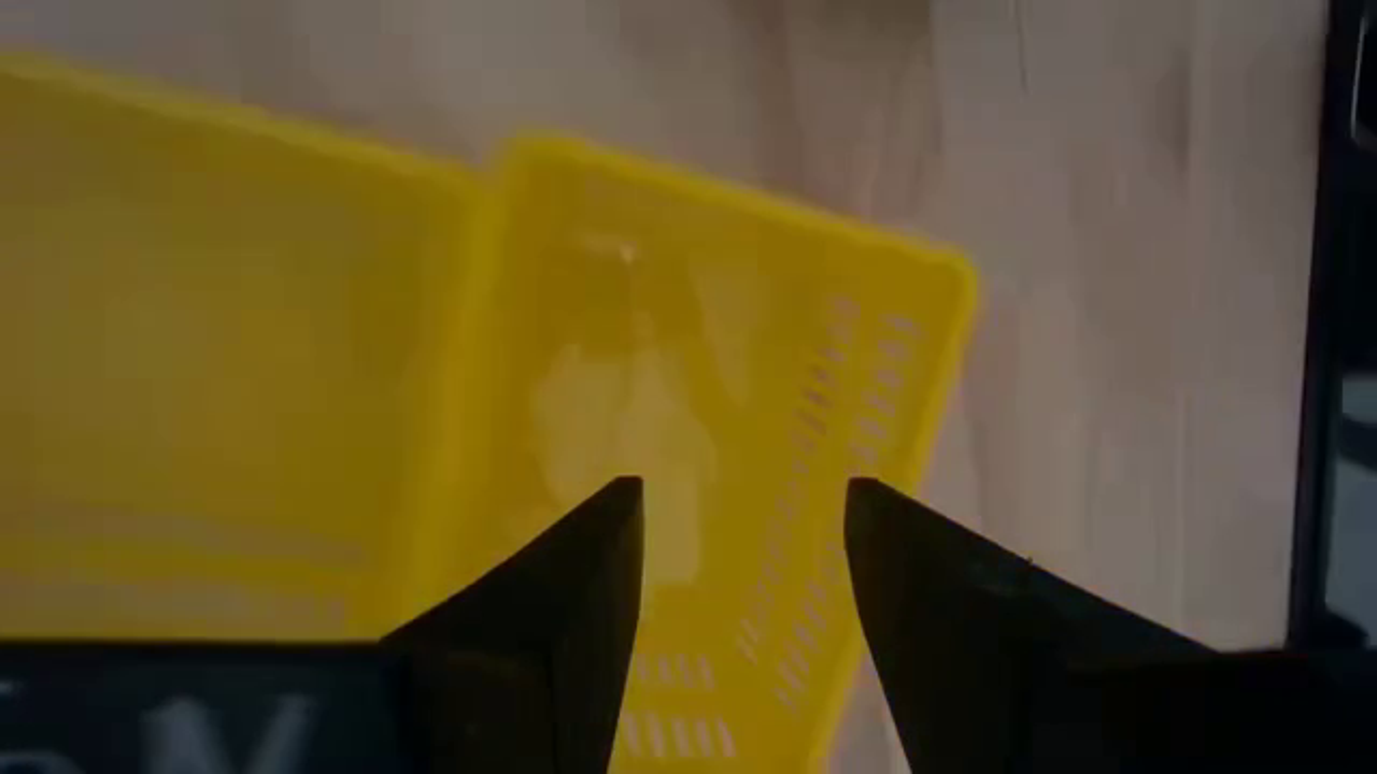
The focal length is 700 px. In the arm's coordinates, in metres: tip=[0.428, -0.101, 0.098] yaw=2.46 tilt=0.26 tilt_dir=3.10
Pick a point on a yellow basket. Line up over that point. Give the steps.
Yellow basket: at (715, 336)
Going straight down, the gripper lands at: (656, 394)
Error right in the picture ≈ 0.017 m
Error up in the picture ≈ 0.017 m
Picture right, in the arm's axes = (cos(yaw), sin(yaw)) = (cos(2.46), sin(2.46)) = (-0.777, 0.630)
Picture up, in the arm's axes = (-sin(yaw), cos(yaw)) = (-0.630, -0.777)
Move = error right × picture right + error up × picture up = 0.017 × (-0.777, 0.630) + 0.017 × (-0.630, -0.777) = (-0.024, -0.002) m
Goal = tip + move = (0.428, -0.101) + (-0.024, -0.002) = (0.404, -0.103) m
Distance to move = √((-0.024)² + (-0.002)²) = 0.024 m
Lined up before moving (within 0.02 m)? 0.024 ≥ 0.02, so no
